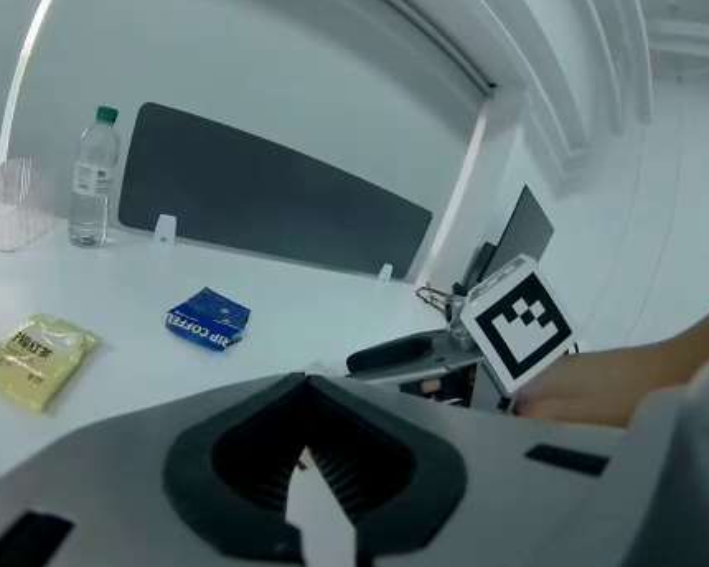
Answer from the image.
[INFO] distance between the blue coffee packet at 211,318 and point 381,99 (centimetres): 91.6
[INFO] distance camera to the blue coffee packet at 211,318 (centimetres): 25.8
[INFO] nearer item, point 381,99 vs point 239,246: point 239,246
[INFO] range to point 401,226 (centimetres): 71.3
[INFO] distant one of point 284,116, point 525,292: point 284,116
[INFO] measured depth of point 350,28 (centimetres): 59.2
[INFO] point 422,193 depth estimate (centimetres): 107.1
